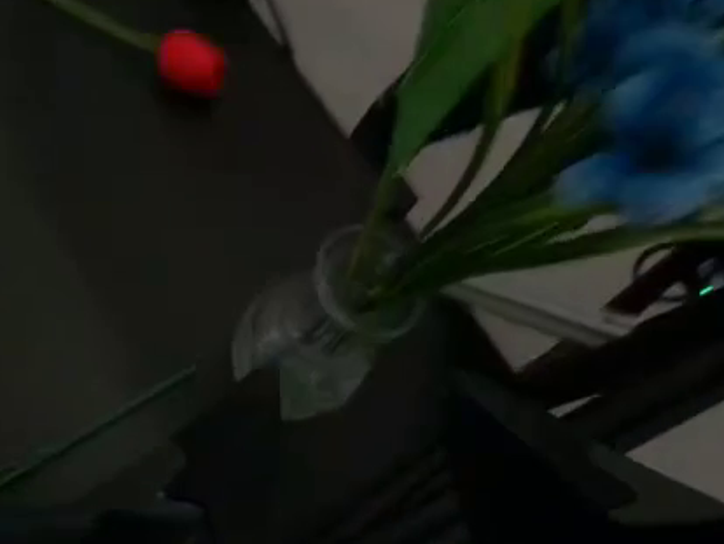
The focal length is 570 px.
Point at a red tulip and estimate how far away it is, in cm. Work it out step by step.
Position in the image: (189, 56)
Edges: (158, 53), (224, 72)
Apparent size = sqrt((224 - 158)^2 + (72 - 53)^2) = 69 px
Physical size ≈ 4.5 cm
Distance = focal length * physical size / apparent size = 570 * 4.5 / 69 = 37.2 cm
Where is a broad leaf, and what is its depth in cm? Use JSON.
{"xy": [485, 13], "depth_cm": 14.9}
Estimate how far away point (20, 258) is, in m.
0.317
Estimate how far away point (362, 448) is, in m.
0.341
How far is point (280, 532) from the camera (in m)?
0.305
